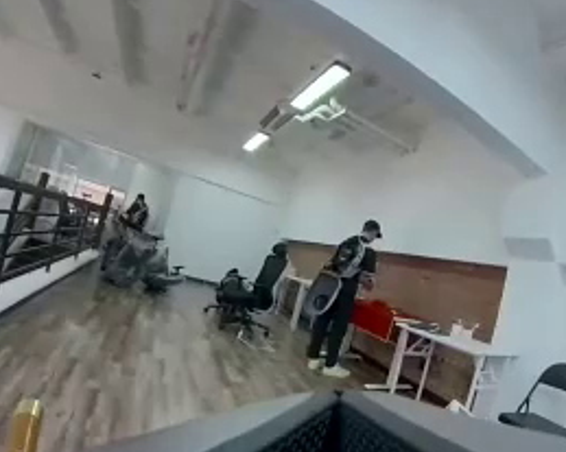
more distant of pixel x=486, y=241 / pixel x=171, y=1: pixel x=171, y=1
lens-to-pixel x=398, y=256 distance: 3.8 m
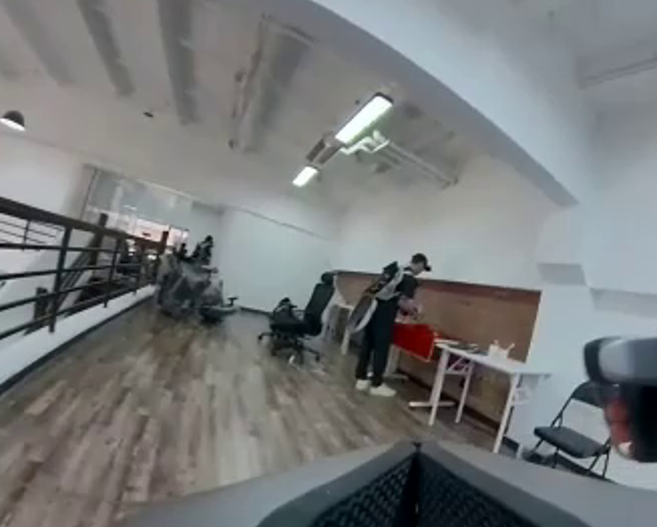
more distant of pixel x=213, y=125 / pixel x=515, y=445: pixel x=213, y=125
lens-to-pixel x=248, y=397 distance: 2.3 m
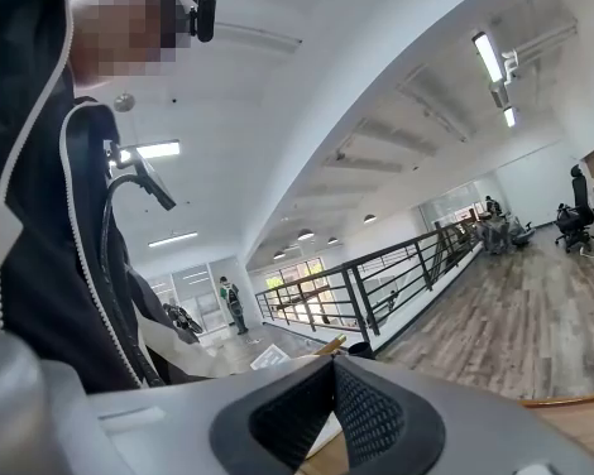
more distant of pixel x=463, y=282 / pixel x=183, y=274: pixel x=183, y=274
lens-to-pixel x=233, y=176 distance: 4.2 m
